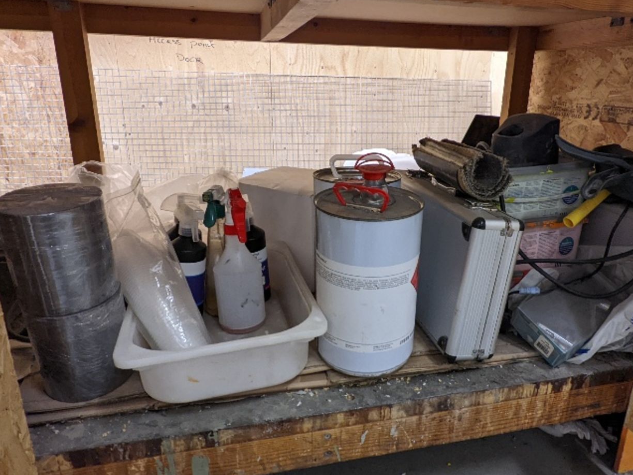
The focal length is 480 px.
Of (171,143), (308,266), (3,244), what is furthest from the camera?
(171,143)

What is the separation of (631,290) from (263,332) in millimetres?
844

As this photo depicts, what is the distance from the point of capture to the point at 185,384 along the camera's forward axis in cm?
88

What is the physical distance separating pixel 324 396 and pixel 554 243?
0.69m

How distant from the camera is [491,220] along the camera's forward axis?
2.89ft

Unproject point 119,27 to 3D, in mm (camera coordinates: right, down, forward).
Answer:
(-600, -645, 1524)

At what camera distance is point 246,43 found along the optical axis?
2583 mm

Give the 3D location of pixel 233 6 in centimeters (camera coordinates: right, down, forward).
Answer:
(-24, -67, 142)

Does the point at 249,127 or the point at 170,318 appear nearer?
the point at 170,318

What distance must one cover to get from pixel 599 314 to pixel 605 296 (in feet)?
0.15

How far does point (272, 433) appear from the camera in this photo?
878 millimetres

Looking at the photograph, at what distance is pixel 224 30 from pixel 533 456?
1.52 m

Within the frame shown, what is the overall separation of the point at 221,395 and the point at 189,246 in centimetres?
34

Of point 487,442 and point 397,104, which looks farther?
point 397,104

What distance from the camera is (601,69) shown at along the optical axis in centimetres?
156

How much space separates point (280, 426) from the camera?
0.88 m

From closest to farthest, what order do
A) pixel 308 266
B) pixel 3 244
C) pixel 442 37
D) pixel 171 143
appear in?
pixel 3 244
pixel 308 266
pixel 442 37
pixel 171 143

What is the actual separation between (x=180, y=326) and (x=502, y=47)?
1.56 m

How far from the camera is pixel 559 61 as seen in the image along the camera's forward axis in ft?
5.70

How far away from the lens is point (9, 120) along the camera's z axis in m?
2.52

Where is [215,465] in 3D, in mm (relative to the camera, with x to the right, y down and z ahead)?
(-179, 405, 878)

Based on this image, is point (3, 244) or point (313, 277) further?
point (313, 277)

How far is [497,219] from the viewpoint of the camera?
0.89m
